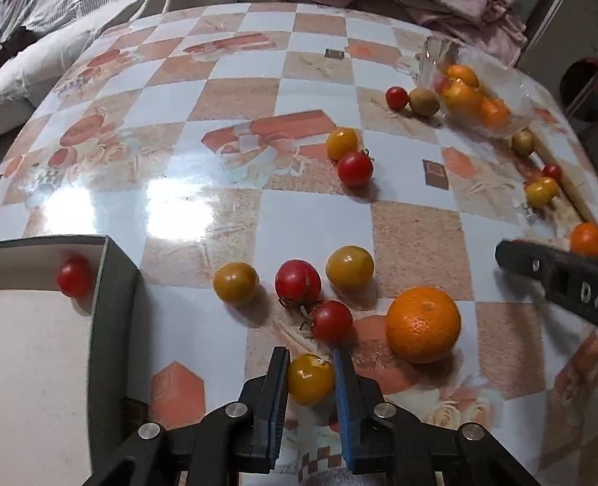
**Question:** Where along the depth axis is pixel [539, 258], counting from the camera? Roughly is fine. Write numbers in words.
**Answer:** eleven centimetres

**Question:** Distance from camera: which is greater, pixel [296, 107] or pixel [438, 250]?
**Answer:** pixel [296, 107]

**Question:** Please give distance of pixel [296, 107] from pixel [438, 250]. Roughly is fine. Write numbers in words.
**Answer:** fifteen centimetres

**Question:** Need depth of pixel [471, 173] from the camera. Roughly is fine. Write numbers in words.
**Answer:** twenty centimetres

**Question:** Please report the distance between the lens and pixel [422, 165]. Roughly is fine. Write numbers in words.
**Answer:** nineteen centimetres

